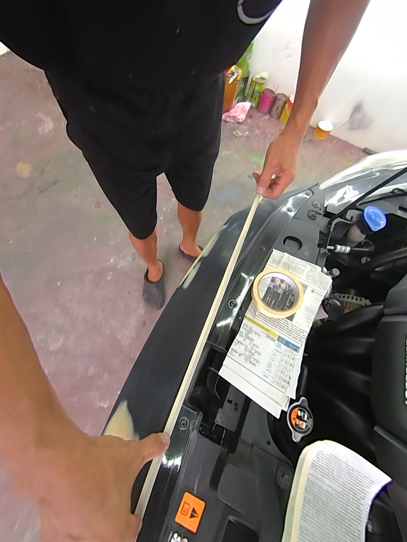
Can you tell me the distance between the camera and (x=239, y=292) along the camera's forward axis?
39.6 cm

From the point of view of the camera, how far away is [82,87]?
0.356m

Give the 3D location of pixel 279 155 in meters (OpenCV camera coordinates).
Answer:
(0.152, -0.231, 0.405)

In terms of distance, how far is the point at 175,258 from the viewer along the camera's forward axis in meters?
1.176

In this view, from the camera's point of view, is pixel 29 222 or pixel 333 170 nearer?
pixel 29 222

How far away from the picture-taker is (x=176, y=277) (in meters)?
1.128

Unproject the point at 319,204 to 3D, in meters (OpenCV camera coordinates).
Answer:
(0.298, -0.171, 0.519)

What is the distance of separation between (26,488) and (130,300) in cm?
92.3

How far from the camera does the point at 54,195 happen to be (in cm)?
124.8

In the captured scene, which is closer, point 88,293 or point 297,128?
point 297,128

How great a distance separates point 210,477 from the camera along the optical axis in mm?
296

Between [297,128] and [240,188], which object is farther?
[240,188]

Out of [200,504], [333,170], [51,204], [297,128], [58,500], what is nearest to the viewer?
[58,500]

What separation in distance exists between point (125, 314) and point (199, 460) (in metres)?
0.841

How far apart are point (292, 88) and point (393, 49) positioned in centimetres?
73.7

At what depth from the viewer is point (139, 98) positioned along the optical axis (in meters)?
0.389

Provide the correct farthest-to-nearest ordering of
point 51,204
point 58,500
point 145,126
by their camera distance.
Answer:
point 51,204 → point 145,126 → point 58,500

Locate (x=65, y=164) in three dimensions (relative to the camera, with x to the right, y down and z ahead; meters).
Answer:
(-0.915, -0.709, 1.341)

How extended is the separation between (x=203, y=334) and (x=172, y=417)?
13.0 centimetres

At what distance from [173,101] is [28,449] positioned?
1.786 ft

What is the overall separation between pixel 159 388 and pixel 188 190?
591 millimetres

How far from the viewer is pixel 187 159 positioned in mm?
597

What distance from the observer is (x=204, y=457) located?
1.001 ft
